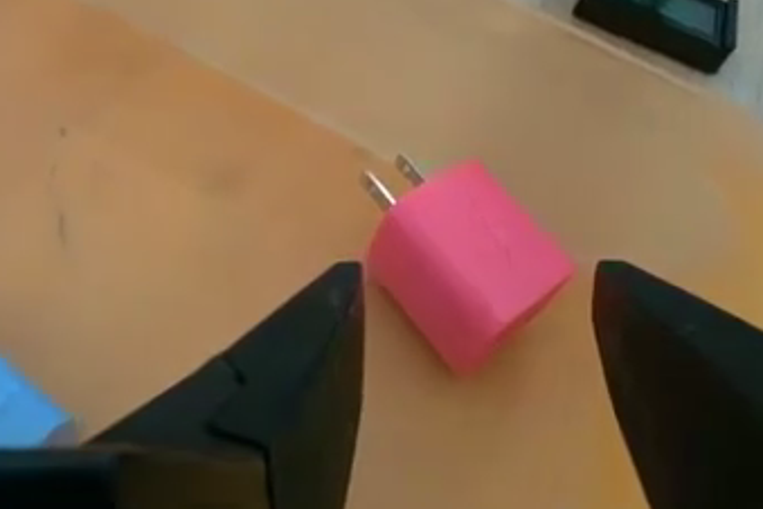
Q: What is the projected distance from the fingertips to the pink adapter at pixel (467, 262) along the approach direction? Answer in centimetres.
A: about 5.5 cm
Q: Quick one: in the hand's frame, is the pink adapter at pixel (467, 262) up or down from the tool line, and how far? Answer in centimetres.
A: down by 2.5 cm
